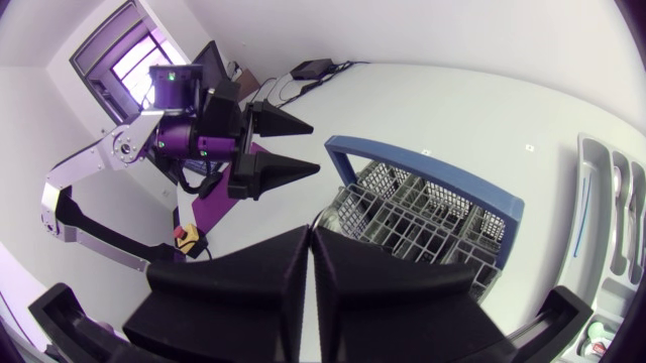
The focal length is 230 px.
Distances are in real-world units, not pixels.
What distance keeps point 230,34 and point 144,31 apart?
8.883ft

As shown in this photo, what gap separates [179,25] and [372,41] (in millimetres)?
2367

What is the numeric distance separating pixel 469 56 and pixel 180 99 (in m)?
0.73

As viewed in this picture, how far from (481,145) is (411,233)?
29.4 centimetres

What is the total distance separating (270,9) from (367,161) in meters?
1.07

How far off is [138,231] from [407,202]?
227.7 cm

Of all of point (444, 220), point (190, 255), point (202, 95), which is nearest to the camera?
point (444, 220)

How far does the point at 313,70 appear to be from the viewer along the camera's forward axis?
0.98 metres

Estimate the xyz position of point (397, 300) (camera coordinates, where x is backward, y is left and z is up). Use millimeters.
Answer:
(-37, -16, -25)

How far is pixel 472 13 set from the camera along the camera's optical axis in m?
0.39

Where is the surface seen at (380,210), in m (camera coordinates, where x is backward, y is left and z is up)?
(-0.258, -0.077, -0.047)

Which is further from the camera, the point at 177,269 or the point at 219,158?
the point at 219,158

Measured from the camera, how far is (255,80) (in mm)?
2137

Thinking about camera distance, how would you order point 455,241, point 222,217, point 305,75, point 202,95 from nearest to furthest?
point 455,241, point 202,95, point 222,217, point 305,75

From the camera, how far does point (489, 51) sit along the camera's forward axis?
1.435ft

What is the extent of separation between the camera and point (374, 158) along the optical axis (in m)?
0.19

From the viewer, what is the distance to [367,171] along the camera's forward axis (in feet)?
1.03

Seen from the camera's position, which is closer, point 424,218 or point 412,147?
point 424,218

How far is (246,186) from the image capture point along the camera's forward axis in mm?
223

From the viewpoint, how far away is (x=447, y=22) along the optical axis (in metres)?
0.47

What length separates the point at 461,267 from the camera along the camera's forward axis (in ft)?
0.13

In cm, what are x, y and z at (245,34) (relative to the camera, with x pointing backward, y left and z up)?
(-147.4, 51.6, 103.0)

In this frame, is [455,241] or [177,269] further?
[455,241]
